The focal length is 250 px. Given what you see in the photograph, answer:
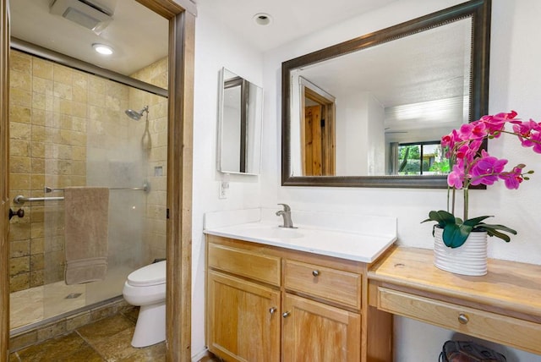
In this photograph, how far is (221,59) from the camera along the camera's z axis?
5.62 ft

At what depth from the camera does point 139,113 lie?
99.9 inches

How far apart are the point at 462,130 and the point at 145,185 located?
258 cm

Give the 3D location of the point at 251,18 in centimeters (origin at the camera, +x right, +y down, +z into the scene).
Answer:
(-12, -107, 165)

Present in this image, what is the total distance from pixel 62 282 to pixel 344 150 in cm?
258

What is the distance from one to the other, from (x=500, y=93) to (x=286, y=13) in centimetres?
126

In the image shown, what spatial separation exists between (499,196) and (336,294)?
36.4 inches

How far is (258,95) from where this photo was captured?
1.95 metres

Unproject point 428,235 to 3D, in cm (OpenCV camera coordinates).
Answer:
(86, 30, 138)

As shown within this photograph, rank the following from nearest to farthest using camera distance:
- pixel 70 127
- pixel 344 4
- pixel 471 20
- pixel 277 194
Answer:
pixel 471 20 < pixel 344 4 < pixel 277 194 < pixel 70 127

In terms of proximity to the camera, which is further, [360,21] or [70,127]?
[70,127]

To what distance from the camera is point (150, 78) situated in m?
2.53

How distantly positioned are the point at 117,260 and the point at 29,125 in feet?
4.61

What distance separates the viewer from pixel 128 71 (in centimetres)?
258

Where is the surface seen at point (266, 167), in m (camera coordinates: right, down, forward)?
(-0.03, -0.11, 2.01)

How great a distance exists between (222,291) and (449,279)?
3.77ft

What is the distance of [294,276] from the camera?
4.07 feet

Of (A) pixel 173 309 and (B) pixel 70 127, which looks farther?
(B) pixel 70 127

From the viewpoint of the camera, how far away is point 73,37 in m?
2.02

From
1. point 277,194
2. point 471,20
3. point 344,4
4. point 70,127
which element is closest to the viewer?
point 471,20

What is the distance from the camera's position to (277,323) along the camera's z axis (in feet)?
4.21

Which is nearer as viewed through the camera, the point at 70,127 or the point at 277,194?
the point at 277,194

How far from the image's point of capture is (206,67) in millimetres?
1615
